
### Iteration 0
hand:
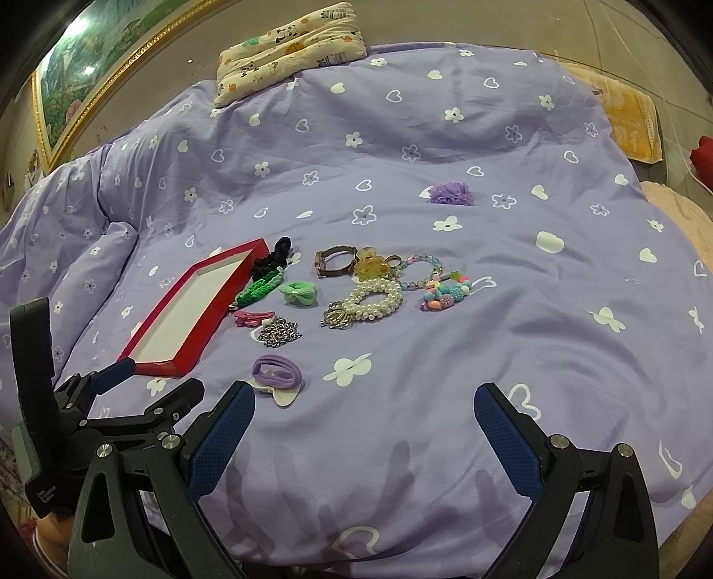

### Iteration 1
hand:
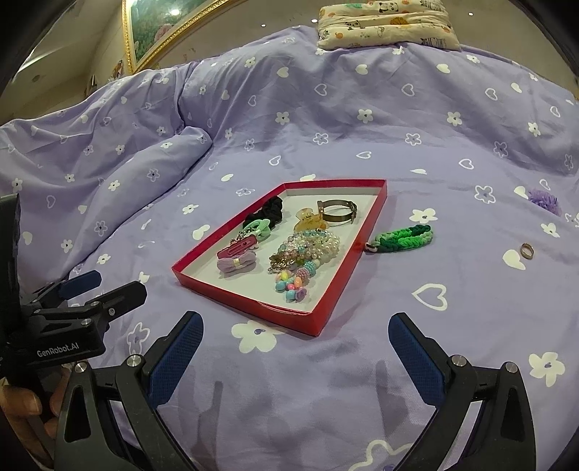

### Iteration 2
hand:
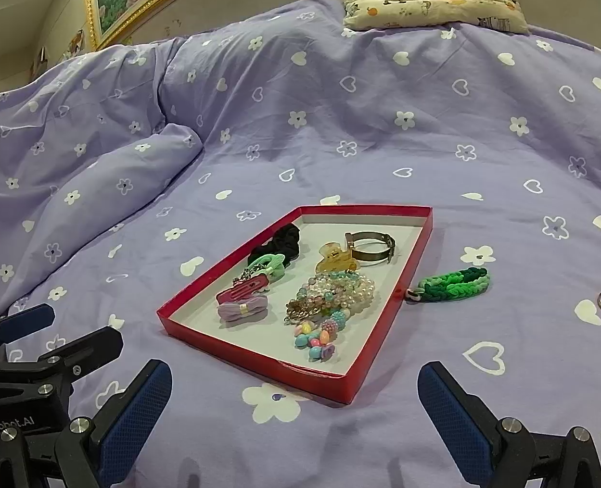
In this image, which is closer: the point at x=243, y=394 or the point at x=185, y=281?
the point at x=243, y=394
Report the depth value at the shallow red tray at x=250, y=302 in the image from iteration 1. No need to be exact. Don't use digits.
one hundred eighty millimetres
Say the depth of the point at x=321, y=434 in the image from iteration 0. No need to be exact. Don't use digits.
one hundred seventy-four millimetres
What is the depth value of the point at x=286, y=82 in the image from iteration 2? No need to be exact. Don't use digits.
six hundred thirty-one millimetres
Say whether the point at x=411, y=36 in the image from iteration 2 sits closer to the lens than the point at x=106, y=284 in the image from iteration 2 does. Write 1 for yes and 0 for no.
0
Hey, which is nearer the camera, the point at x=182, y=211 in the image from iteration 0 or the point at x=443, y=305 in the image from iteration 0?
the point at x=443, y=305 in the image from iteration 0
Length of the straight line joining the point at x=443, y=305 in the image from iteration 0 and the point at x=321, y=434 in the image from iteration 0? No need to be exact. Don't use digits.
one hundred fifty-eight millimetres
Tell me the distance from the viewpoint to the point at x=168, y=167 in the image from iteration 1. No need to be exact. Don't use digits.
six hundred forty millimetres
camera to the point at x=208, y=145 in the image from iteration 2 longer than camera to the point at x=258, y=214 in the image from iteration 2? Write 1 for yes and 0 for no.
1
